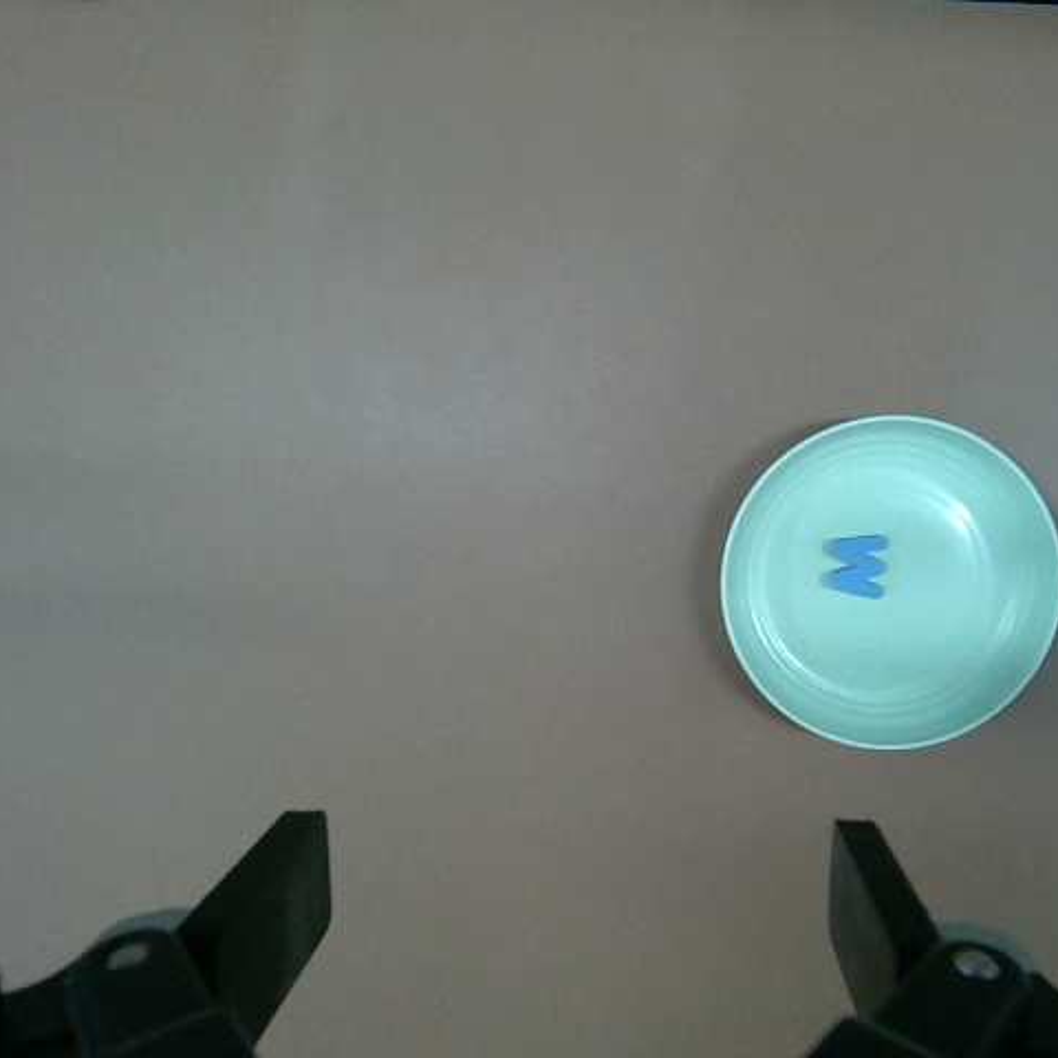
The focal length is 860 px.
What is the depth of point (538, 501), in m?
0.543
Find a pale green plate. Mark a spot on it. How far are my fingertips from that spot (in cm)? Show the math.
Where the fingertips would meet: at (581, 861), depth: about 16.4 cm
Pale green plate: at (895, 560), depth: about 52.3 cm
Ahead = object depth - fingertip depth = 52.3 - 16.4 = 35.9 cm
Right of the fingertips: about 17.0 cm
Down from the fingertips: about -4.8 cm
Total distance = sqrt(ahead^2 + right^2 + down^2) = sqrt(35.9^2 + 17.0^2 + (-4.8)^2) = 40.0 cm
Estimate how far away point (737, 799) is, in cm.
54.8
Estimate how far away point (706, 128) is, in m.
0.518
